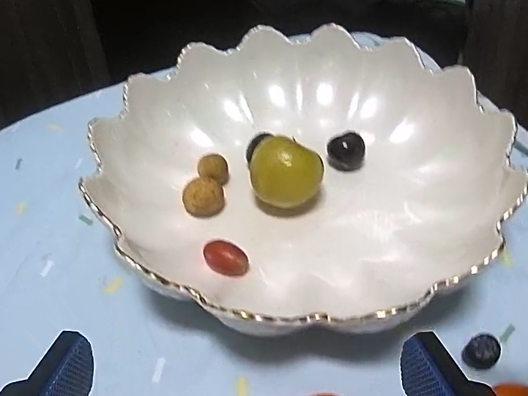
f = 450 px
If the blueberry and the red tomato at (x=227, y=258) were accidentally swapped, on which side of the red tomato at (x=227, y=258) would the blueberry then be, right or left? -> Left
If the dark grape at (x=346, y=151) and the blueberry were towed in a line straight toward the camera, would the dark grape at (x=346, y=151) be in front? -> No
If this picture were rotated 90 degrees clockwise, which of the dark grape at (x=346, y=151) or the red tomato at (x=227, y=258) would be further left? -> The red tomato
If a strip of tape covers one side edge of the picture far enough to hide the dark grape at (x=346, y=151) but not the blueberry, which edge is it on: left or right? -> Left
Taking max over x of the image's centre point and the dark grape at (x=346, y=151), which would be picked, the object or the centre? -> The object
Of the right or left border of the picture, which does the white scalloped bowl at (x=399, y=246) sit away from? -> Left
